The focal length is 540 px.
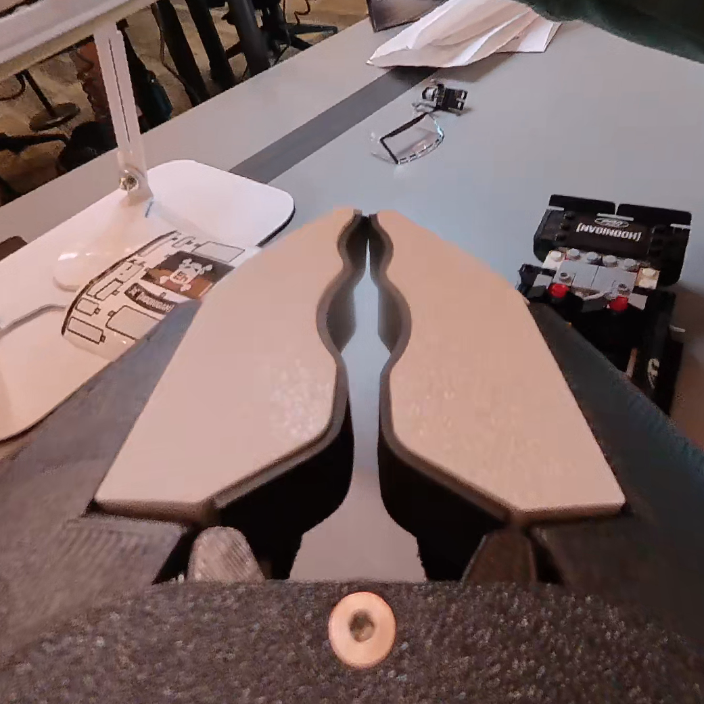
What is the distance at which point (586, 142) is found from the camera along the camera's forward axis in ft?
1.11

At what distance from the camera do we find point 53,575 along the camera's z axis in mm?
63

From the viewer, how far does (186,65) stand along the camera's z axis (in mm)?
1800

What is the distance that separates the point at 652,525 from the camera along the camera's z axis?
0.215 feet

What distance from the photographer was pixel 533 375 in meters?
0.08

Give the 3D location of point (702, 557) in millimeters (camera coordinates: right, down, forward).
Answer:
(38, 21, 63)

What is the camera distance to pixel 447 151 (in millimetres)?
369

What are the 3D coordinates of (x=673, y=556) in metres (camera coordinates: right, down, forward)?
(0.035, 0.021, 0.063)

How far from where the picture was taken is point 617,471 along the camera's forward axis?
70mm

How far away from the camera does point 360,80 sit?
19.03 inches

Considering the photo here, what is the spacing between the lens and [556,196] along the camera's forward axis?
26.0 centimetres
